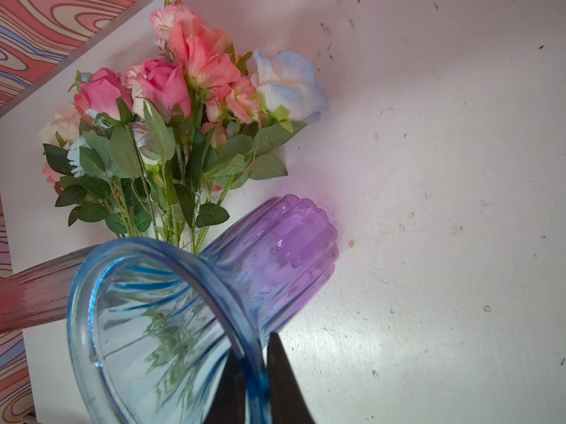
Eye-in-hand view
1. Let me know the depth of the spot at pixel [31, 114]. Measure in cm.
45.1 cm from the camera.
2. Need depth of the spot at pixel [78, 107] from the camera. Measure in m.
About 0.332 m from the camera.
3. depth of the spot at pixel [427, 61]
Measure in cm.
Depth: 24.7 cm.
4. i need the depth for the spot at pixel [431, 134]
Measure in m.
The depth is 0.250 m.
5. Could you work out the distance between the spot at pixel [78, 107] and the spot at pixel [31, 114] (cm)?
Looks like 26.5 cm.
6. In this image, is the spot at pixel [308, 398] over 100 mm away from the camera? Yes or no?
Yes
